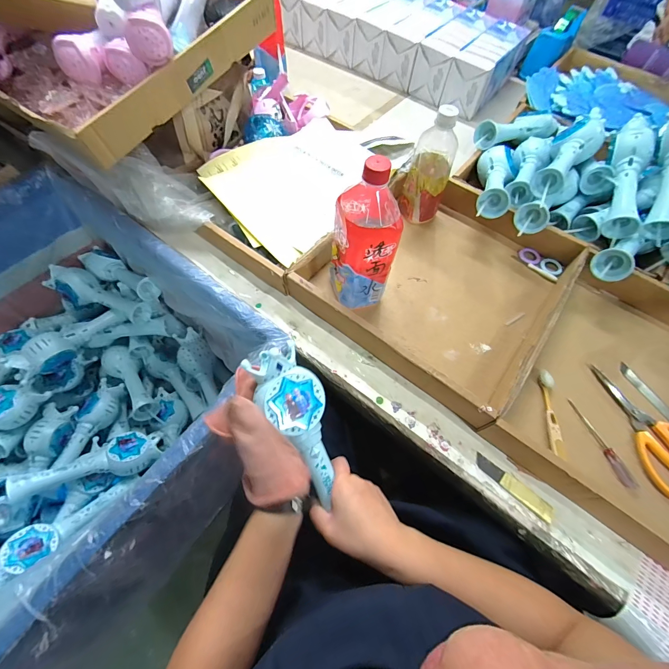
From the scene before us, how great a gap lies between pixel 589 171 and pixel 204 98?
67.3 centimetres

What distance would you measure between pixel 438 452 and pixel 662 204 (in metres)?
0.534

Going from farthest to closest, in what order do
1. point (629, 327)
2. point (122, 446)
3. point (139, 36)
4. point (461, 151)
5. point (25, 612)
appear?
1. point (461, 151)
2. point (122, 446)
3. point (629, 327)
4. point (139, 36)
5. point (25, 612)

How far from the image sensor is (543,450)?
383 millimetres

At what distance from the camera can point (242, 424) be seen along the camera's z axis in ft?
1.084

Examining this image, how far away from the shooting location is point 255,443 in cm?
32.9

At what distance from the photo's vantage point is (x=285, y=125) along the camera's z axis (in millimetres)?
651

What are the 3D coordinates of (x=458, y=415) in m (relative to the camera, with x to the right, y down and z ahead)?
(0.170, 0.111, 0.446)

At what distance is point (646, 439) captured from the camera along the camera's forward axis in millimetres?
438

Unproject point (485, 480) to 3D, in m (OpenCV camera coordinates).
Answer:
(0.192, 0.186, 0.414)

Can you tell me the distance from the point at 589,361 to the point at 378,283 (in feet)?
1.124

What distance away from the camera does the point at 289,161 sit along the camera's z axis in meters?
0.605

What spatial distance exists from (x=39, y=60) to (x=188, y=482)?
631 mm

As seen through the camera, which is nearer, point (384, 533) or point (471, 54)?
point (384, 533)

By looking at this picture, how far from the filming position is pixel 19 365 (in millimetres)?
579

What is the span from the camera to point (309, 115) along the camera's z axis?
0.660 meters

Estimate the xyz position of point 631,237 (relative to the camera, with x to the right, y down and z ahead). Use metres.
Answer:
(0.481, -0.157, 0.527)

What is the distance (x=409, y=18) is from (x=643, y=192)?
660 mm

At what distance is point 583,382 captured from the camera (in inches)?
18.75

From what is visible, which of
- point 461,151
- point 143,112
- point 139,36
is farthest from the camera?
point 461,151

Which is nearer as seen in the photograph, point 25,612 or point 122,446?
point 25,612

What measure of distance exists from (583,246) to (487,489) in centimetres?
42.6

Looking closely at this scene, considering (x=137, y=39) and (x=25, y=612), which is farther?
(x=137, y=39)
